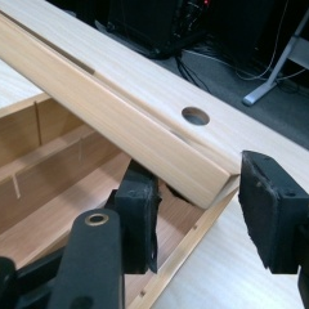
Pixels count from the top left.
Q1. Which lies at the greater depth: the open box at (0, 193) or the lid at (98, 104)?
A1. The open box.

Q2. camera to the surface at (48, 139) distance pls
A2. 350 millimetres.

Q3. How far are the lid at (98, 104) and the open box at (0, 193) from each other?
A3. 181 millimetres.

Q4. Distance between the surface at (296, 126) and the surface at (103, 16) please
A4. 1391 millimetres.

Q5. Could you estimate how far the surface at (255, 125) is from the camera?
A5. 494 millimetres.

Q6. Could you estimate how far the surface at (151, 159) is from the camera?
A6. 89 millimetres.

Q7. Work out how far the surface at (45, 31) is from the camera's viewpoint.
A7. 565 millimetres.

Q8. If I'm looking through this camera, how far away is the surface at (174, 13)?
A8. 1686 millimetres.

